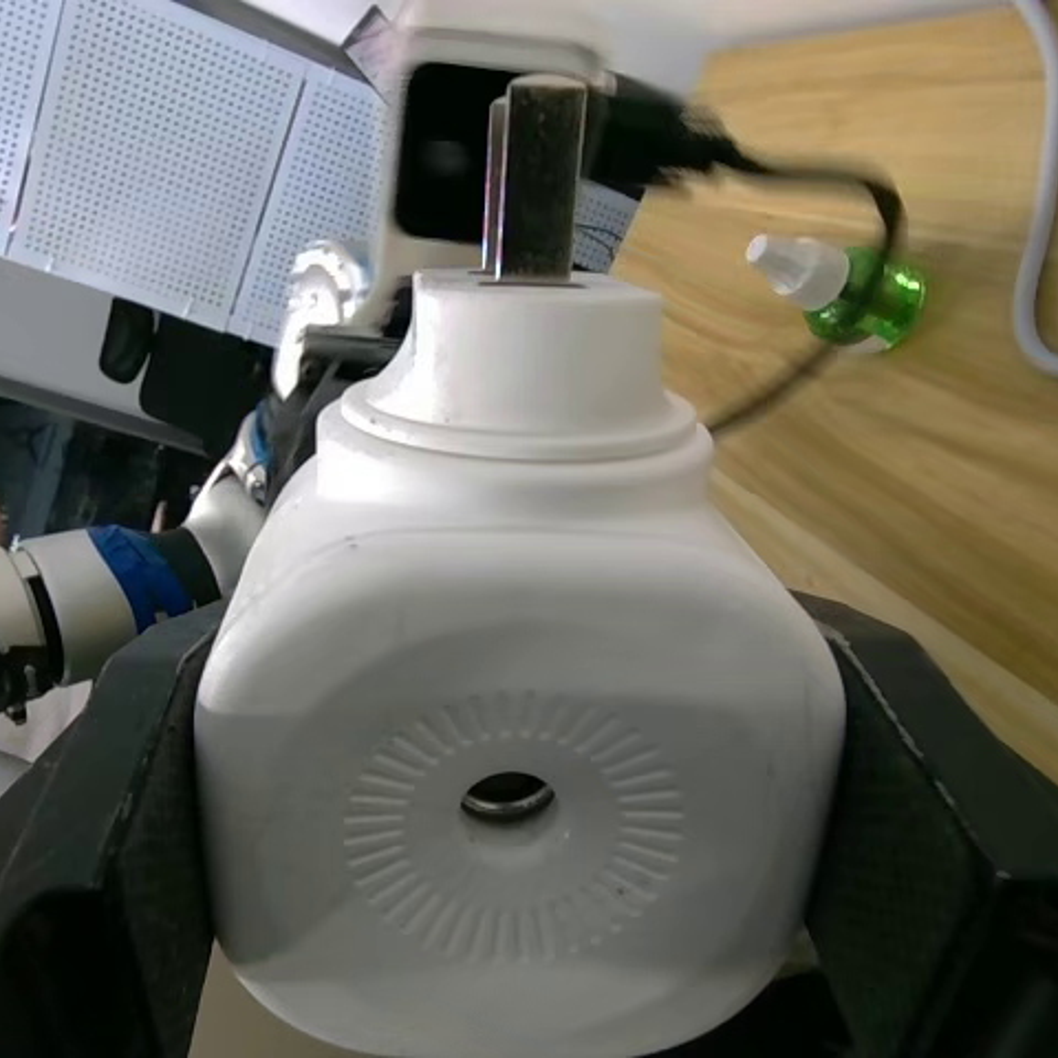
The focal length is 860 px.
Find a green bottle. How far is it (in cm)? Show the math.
Position in the image: (823, 276)
Edge pixels: (747, 249), (916, 325)
Size in pixels = sqrt((916 - 747)**2 + (325 - 249)**2) = 185 px
Real size ~ 8.4 cm
Depth = focal length * real size / size in pixels = 860 * 8.4 / 185 = 39.0 cm
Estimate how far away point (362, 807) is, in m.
0.074
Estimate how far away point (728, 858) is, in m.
0.075
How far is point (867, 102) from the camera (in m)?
0.450
